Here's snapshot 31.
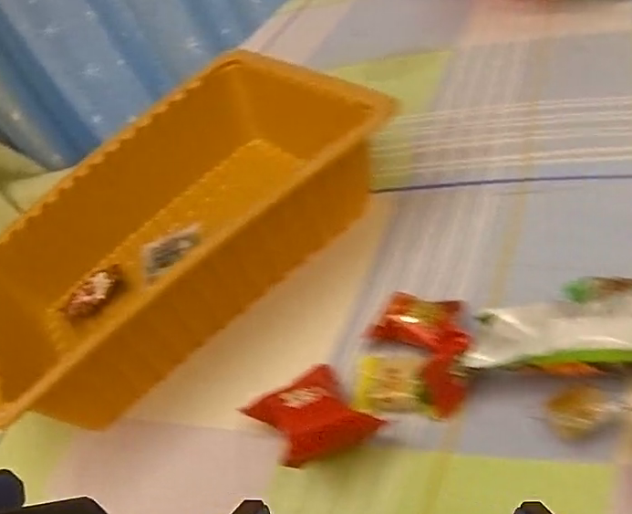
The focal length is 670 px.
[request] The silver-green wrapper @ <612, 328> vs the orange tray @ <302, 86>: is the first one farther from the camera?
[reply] nope
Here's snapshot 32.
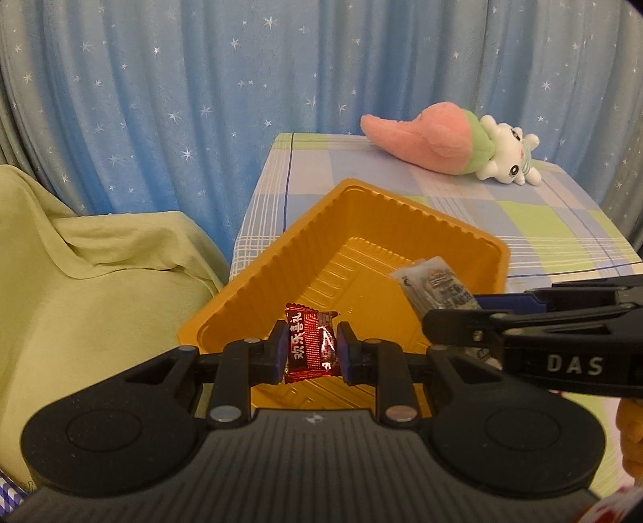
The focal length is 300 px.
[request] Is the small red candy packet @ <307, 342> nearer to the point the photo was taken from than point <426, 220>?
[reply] yep
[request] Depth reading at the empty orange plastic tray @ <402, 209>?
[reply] 0.333 m
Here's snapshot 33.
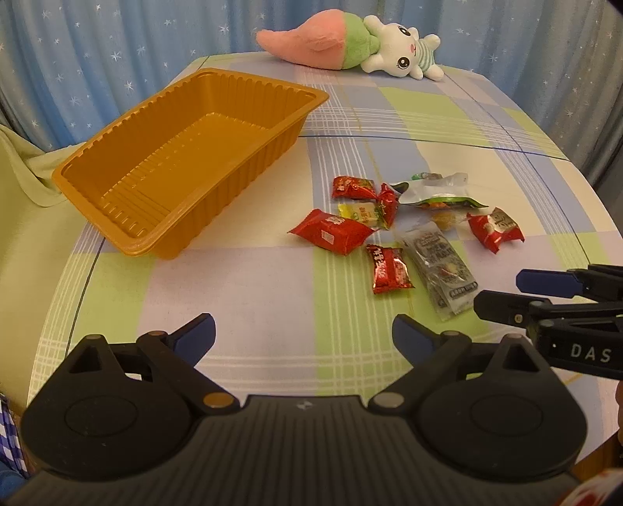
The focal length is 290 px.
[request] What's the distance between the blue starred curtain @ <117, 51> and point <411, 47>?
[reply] 0.781 m
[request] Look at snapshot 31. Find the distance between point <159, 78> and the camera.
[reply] 1.171 m
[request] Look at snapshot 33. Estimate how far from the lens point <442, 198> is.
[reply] 0.269 m
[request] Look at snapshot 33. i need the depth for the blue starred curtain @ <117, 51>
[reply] 0.562 m
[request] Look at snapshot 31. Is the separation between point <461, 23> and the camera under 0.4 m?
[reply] nope
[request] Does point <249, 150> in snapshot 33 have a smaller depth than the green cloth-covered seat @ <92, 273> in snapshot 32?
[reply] yep
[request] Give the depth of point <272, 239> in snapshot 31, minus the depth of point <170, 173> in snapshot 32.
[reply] -0.389 m
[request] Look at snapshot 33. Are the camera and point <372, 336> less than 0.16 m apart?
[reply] nope
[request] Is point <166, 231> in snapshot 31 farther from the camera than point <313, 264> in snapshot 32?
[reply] yep
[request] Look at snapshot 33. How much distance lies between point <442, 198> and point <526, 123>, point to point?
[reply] 0.438 m
